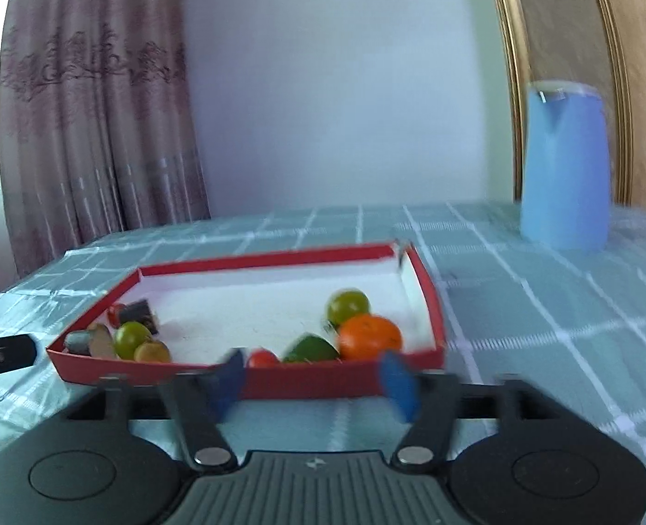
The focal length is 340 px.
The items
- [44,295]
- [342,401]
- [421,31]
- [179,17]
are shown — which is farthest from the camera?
[179,17]

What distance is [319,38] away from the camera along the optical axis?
0.999 meters

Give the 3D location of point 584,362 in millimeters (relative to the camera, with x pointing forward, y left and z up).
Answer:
(187, -188, -70)

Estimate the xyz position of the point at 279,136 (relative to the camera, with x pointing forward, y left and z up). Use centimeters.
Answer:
(118.1, 15.3, 45.5)

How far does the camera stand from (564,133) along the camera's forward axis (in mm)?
337

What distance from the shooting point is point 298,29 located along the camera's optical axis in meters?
1.008

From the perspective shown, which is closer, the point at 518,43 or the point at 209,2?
the point at 518,43

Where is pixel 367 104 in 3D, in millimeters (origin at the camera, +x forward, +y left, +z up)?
(1034, -144, 513)

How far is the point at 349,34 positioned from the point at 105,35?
32.85 inches

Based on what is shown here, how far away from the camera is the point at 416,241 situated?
45.5cm

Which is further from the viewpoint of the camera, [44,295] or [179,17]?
[179,17]

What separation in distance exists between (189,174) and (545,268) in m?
1.340

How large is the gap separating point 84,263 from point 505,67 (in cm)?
111.4

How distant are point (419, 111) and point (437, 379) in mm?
1059

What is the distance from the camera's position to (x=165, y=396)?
0.246ft

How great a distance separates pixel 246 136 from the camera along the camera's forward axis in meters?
1.229

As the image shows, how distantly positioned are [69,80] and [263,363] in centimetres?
106.1

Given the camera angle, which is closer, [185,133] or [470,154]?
[470,154]

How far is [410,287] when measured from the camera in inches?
12.31

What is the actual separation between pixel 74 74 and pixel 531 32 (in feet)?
4.332

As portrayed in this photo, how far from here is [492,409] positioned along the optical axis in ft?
0.254

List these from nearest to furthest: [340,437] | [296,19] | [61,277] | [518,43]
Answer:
1. [340,437]
2. [61,277]
3. [518,43]
4. [296,19]

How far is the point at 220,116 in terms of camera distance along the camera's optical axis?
1.235 m
